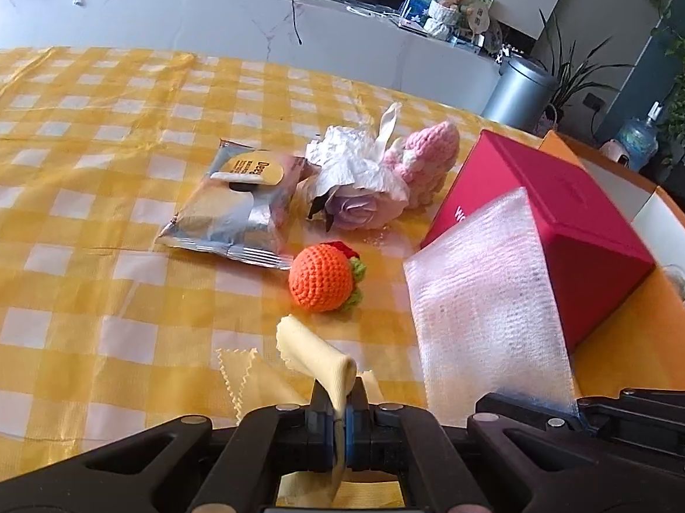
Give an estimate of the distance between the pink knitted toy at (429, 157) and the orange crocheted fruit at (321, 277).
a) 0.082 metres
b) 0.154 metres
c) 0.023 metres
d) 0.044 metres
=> b
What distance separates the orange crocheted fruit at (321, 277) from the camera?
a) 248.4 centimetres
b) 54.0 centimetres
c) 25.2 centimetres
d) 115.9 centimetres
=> c
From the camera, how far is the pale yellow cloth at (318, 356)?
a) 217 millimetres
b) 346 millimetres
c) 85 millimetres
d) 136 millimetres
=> d
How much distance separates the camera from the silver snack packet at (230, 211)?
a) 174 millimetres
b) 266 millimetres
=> b
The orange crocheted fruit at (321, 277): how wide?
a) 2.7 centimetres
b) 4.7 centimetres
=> b
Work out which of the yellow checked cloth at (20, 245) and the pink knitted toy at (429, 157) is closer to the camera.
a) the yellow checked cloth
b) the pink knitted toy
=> a
